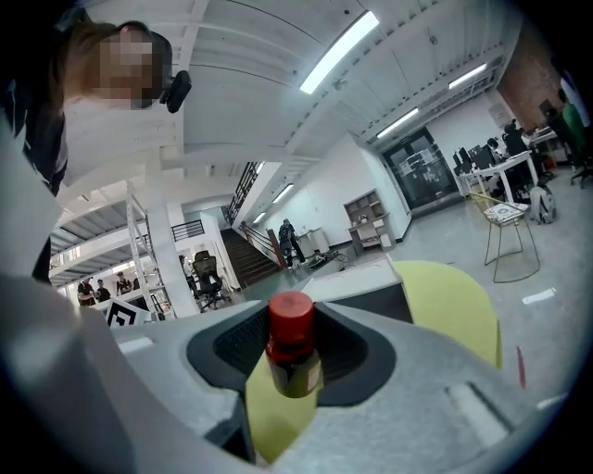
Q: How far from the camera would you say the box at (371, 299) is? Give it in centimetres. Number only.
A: 25
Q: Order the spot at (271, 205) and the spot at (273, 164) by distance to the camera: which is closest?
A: spot at (273, 164)
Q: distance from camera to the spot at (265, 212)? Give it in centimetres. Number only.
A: 500
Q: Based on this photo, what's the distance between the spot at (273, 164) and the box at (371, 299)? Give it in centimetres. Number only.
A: 357
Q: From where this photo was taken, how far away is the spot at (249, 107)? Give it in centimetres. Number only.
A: 156
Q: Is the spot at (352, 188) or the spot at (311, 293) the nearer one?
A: spot at (311, 293)
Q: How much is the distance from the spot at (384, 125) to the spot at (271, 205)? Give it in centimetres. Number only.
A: 450
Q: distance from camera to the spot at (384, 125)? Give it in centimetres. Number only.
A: 267
